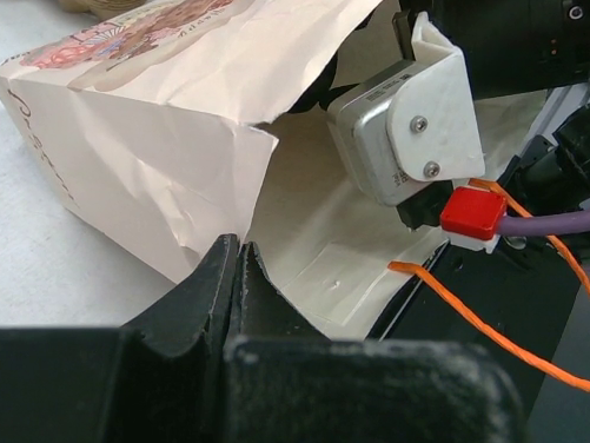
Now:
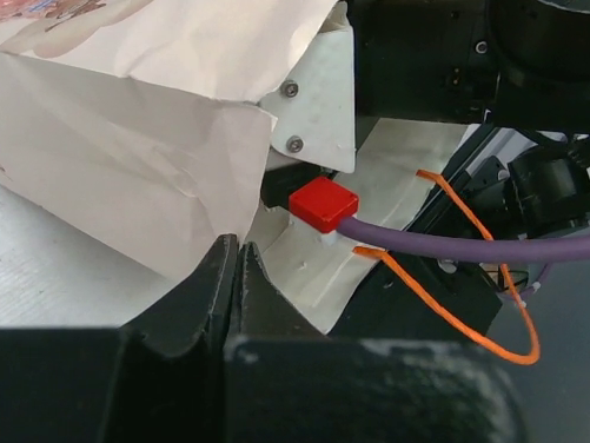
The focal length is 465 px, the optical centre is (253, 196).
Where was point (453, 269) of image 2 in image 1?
[522, 245]
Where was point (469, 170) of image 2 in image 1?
[517, 152]
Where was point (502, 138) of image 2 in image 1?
[543, 118]
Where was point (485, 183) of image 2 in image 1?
[535, 159]
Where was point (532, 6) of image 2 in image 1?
moved
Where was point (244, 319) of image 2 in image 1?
on the gripper
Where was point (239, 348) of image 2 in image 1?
on the gripper
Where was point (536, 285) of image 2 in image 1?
out of view
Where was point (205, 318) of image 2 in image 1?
on the gripper
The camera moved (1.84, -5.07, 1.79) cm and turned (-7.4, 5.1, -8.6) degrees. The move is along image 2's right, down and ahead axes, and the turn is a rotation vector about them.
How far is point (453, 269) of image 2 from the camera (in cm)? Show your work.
Same point in image 1: (522, 245)
Lens distortion: small
Without the rotation = (522, 245) rotated by (7.4, -5.1, 8.6) degrees = (462, 219)
Disparity in y = 219 - 269 = -50 px
Pixels from centre = 219 - 196 = 23 px
Depth = (focal length * move down - pixels from centre * move ahead) / disparity = (465 * (-5.07) - 23 * 1.79) / (-50) = (-2357.55 - 41.17) / (-50) = -2398.72 / (-50) = 48.0 cm
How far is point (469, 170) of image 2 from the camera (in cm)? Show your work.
Same point in image 1: (517, 152)
Lens distortion: small
Without the rotation = (517, 152) rotated by (7.4, -5.1, 8.6) degrees = (476, 130)
Disparity in y = 130 - 170 = -40 px
Pixels from centre = 130 - 196 = -66 px
Depth = (focal length * move down - pixels from centre * move ahead) / disparity = (465 * (-5.07) - (-66) * 1.79) / (-40) = (-2357.55 - (-118.14)) / (-40) = -2239.41 / (-40) = 56.0 cm
